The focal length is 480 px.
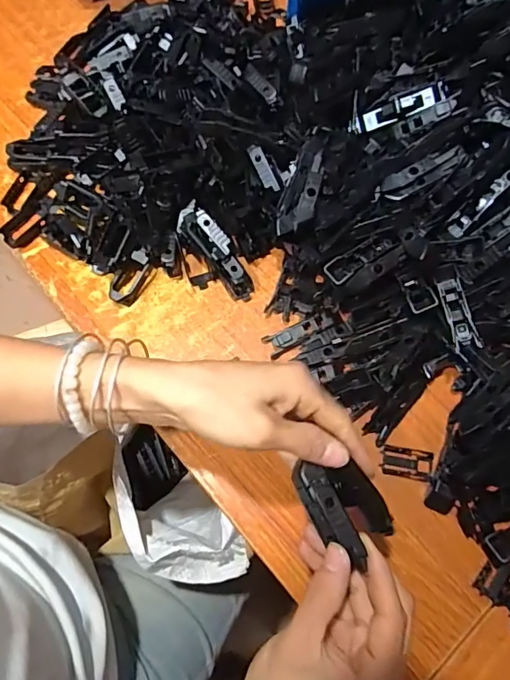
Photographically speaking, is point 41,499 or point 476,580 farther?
point 41,499

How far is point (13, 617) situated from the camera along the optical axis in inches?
11.29

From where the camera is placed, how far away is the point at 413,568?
35.0cm

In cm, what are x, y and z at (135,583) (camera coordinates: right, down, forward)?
(-11.4, 23.3, 46.1)

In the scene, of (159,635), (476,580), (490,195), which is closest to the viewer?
(476,580)

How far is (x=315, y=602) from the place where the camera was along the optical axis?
0.246m

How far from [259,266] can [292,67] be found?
184mm

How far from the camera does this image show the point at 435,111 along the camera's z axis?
40.8 centimetres

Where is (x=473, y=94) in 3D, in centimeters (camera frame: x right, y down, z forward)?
(18.9, -21.3, 41.7)

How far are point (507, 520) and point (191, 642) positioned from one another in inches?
11.58

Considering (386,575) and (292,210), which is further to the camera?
(292,210)

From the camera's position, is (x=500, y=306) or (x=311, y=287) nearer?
(x=500, y=306)

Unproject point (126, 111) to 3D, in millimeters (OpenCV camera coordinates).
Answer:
(-112, -200, 421)

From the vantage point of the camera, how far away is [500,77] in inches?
16.22

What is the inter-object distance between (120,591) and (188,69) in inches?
19.38

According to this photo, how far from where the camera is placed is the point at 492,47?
395 millimetres

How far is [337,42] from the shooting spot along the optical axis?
1.464 feet

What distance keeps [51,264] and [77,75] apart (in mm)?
179

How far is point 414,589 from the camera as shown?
34.5 centimetres

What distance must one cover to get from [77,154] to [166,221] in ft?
0.384

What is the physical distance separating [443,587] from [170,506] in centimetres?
30.0

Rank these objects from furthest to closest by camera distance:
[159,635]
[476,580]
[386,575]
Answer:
[159,635], [476,580], [386,575]

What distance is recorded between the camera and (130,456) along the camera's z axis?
2.070 ft
